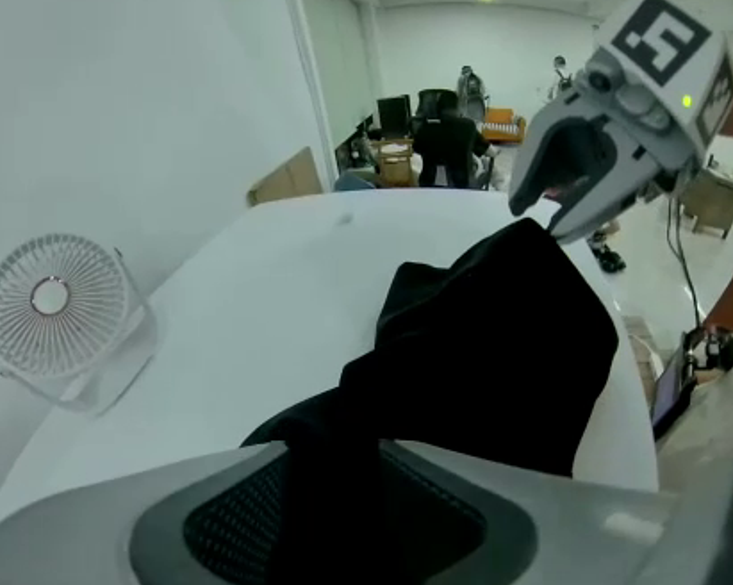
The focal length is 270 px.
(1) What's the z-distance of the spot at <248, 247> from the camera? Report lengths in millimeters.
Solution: 405 millimeters
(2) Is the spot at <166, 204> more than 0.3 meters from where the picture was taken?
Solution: yes
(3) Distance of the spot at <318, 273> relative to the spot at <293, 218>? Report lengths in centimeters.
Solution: 18.8 centimeters
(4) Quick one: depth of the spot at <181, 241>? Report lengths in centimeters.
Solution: 53.9 centimeters
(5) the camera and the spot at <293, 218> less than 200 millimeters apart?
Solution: no
